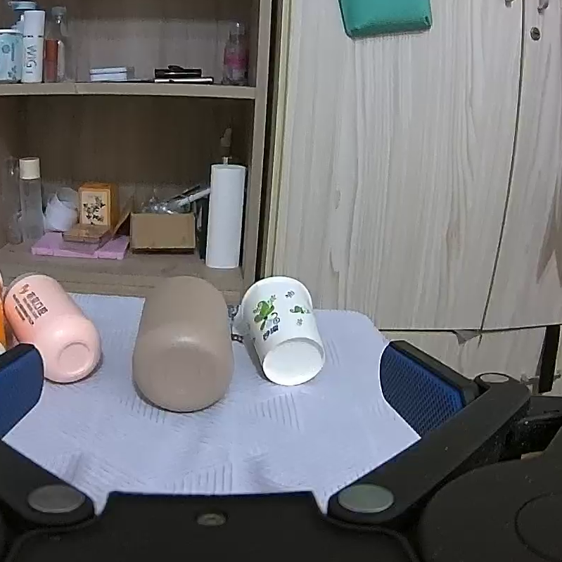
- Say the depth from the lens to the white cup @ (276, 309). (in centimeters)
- Looks like 44.4 cm.
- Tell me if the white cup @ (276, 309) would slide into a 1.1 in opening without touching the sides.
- no
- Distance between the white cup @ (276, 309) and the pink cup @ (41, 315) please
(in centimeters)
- 19.7 cm
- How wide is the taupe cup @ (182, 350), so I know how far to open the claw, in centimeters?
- Looks like 6.9 cm.
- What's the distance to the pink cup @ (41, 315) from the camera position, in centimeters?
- It's roughly 40.6 cm from the lens.
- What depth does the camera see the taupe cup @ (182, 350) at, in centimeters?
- Depth: 36.5 cm.
